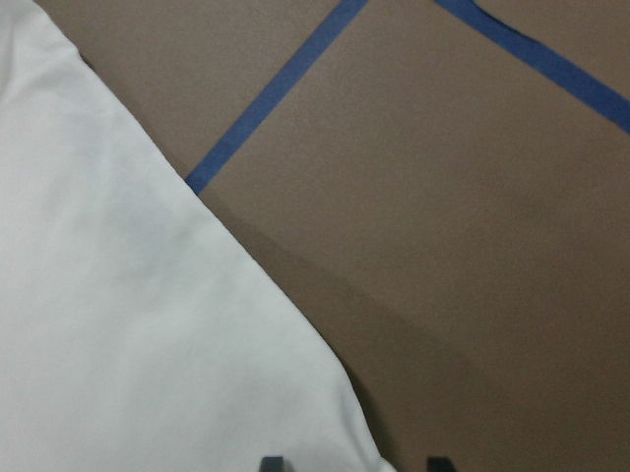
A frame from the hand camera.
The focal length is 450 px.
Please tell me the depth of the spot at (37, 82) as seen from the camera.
232 mm

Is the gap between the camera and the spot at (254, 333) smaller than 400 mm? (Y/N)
Y

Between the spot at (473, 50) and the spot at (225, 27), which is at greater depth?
the spot at (225, 27)

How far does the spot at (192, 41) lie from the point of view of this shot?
218 mm

